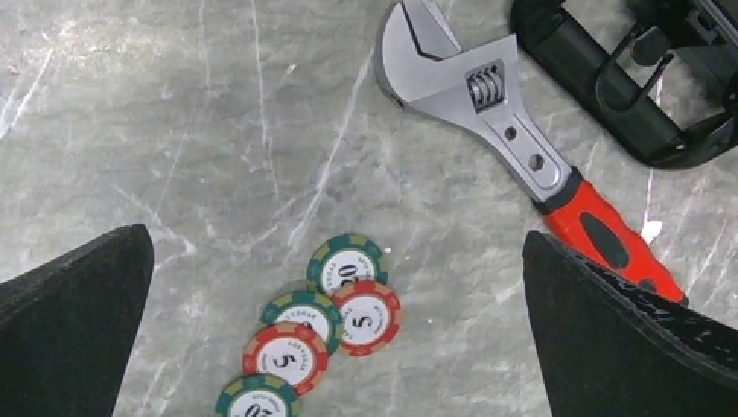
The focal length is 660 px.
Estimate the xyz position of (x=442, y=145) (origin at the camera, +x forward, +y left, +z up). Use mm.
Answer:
(323, -36, 31)

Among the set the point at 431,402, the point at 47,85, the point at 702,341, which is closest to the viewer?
the point at 702,341

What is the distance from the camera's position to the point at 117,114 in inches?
10.91

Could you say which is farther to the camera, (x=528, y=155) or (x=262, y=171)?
(x=528, y=155)

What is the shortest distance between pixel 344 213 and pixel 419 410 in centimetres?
11.2

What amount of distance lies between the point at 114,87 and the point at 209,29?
4.7cm

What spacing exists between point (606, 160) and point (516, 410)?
0.143 m

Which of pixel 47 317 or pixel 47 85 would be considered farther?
pixel 47 85

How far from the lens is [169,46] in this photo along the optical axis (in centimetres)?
27.8

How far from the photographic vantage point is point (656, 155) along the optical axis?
33.9 cm

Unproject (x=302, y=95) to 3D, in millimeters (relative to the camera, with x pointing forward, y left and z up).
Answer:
(299, 31, 52)

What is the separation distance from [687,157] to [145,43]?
10.64 inches

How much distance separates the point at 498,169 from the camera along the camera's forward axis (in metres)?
0.334

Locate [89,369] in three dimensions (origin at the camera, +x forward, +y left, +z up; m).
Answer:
(0.118, 0.050, -0.029)

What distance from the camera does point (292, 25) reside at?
0.292m

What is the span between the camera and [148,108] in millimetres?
281

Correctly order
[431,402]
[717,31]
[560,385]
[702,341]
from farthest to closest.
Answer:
1. [431,402]
2. [717,31]
3. [560,385]
4. [702,341]

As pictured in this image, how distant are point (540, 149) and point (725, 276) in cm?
15.4

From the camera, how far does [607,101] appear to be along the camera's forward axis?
0.320 meters

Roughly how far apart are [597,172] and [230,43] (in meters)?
0.202

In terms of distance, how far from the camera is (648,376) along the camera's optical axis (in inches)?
3.44

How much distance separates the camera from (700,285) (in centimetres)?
38.5

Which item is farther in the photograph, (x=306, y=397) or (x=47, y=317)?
(x=306, y=397)
